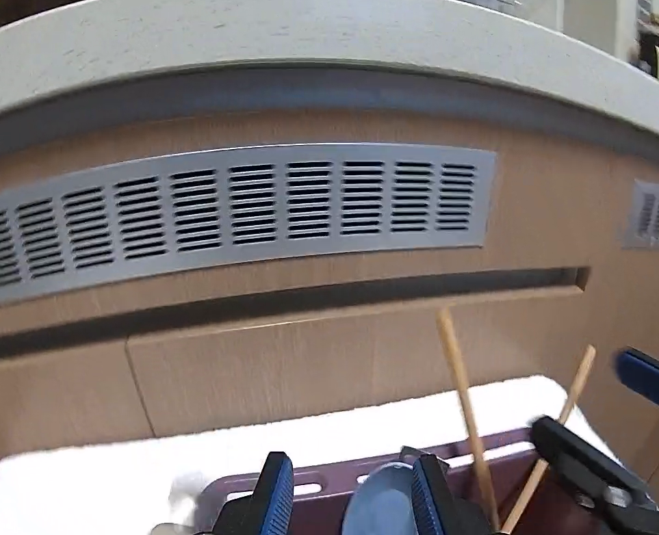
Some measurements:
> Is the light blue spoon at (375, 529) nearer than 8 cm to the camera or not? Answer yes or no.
no
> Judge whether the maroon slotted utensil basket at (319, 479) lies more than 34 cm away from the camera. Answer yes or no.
no
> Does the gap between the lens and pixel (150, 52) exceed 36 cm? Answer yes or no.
no
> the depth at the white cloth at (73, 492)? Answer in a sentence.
Judging by eye, the white cloth at (73, 492) is 25.3 cm from the camera.
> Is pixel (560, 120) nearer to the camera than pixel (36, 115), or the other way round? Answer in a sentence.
Of pixel (36, 115) and pixel (560, 120), the camera is closer to pixel (36, 115).
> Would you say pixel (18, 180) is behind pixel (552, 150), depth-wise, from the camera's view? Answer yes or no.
no
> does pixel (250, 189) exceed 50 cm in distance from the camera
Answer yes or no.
no
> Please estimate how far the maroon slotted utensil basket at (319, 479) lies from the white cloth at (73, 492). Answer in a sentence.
The maroon slotted utensil basket at (319, 479) and the white cloth at (73, 492) are 23.1 cm apart.
